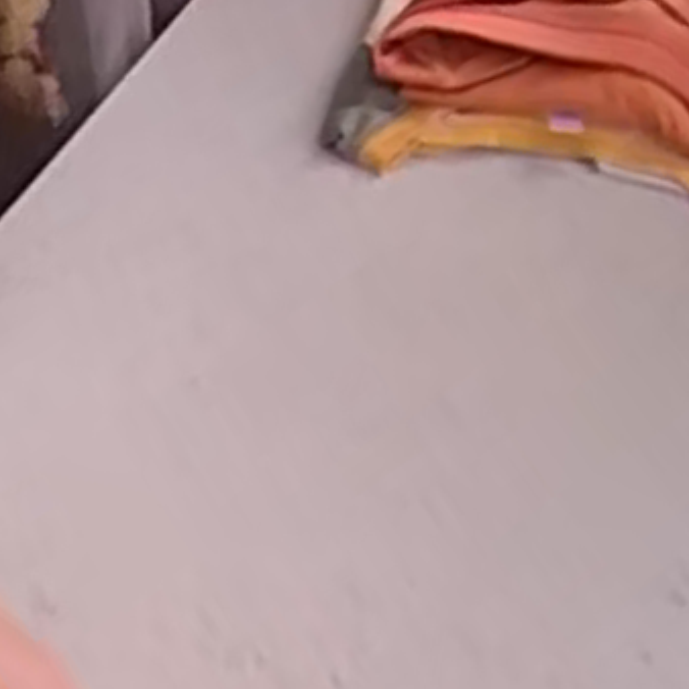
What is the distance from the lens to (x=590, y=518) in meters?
0.545

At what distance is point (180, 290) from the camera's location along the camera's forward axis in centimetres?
61.9

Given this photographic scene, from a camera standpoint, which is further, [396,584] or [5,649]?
[396,584]

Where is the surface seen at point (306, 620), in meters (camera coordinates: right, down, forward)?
(-0.011, 0.089, 0.508)

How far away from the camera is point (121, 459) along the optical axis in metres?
0.566

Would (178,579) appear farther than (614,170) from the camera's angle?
No

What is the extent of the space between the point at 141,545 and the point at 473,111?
0.269 meters

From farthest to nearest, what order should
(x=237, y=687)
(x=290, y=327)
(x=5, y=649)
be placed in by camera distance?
(x=290, y=327) → (x=237, y=687) → (x=5, y=649)

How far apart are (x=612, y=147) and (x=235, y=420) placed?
22.7 centimetres

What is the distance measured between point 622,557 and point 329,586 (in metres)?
0.103

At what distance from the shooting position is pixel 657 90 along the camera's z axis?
682 millimetres

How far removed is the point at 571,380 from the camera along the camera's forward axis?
601mm

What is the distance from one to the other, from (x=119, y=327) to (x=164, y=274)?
0.112ft

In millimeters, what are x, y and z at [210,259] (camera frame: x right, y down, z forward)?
(-55, -36, 638)

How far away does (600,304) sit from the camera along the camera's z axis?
2.076ft

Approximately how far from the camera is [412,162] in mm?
679

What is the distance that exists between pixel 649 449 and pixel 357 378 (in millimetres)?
115

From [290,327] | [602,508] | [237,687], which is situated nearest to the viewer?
[237,687]

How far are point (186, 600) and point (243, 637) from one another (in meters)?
0.027

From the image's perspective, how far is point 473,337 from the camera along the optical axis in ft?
1.990

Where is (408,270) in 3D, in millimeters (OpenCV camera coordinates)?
(27, -31, 635)

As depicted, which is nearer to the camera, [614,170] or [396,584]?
[396,584]

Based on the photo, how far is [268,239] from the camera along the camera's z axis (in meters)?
0.649
